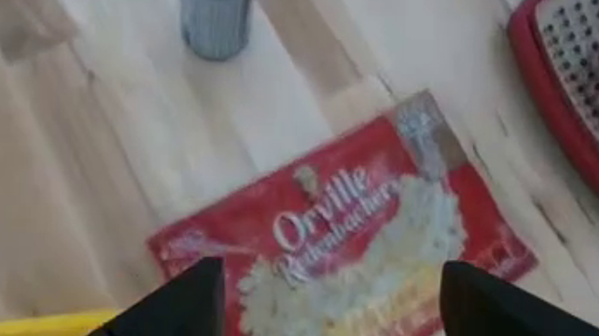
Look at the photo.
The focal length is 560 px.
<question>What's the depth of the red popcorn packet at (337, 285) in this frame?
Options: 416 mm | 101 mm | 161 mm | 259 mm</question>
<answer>259 mm</answer>
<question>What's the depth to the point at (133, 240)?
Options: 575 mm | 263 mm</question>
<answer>263 mm</answer>
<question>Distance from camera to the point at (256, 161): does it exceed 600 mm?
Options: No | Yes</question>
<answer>No</answer>
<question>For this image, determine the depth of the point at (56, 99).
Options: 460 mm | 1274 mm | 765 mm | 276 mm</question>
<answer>276 mm</answer>
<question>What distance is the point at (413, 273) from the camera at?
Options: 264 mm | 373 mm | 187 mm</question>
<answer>264 mm</answer>
